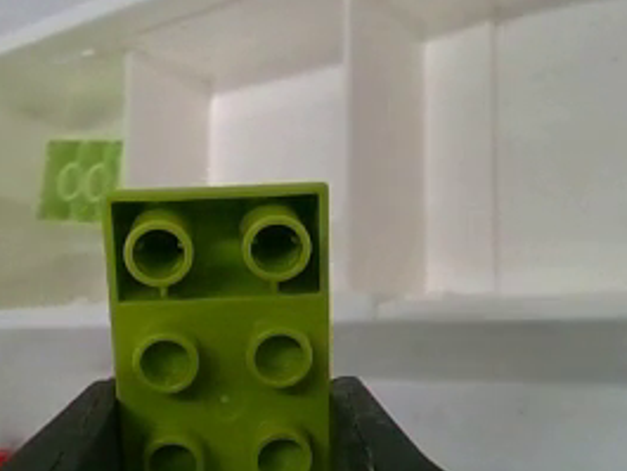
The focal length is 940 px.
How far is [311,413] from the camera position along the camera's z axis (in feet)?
0.469

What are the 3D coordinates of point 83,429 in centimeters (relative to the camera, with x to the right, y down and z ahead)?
(-2.9, 2.5, 11.7)

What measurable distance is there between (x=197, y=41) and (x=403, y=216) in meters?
0.087

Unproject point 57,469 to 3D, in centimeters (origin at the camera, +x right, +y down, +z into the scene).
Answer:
(-2.9, 2.6, 10.2)

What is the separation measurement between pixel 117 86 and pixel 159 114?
3.2cm

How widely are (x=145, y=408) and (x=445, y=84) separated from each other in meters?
0.157

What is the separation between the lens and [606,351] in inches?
9.17

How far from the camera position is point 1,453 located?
0.375m

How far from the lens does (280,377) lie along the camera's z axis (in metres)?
0.140

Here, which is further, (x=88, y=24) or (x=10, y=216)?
(x=10, y=216)

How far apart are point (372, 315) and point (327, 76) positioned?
0.112 metres

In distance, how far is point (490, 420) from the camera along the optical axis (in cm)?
25.0

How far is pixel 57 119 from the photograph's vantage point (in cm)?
35.9

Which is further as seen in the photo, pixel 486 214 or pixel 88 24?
pixel 88 24

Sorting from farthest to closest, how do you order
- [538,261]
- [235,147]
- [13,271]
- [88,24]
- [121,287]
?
[13,271] → [235,147] → [88,24] → [538,261] → [121,287]

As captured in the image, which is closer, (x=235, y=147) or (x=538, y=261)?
(x=538, y=261)

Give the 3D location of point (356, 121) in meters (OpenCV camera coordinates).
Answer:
(0.011, -0.029, 0.243)

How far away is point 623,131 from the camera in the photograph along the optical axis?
0.235 meters

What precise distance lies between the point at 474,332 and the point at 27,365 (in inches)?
8.21

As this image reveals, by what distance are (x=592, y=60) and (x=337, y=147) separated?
8.0 centimetres

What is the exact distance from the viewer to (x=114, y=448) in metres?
0.127

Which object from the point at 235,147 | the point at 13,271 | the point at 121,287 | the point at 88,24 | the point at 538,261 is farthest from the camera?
the point at 13,271

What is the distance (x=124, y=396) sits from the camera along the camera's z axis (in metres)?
0.139
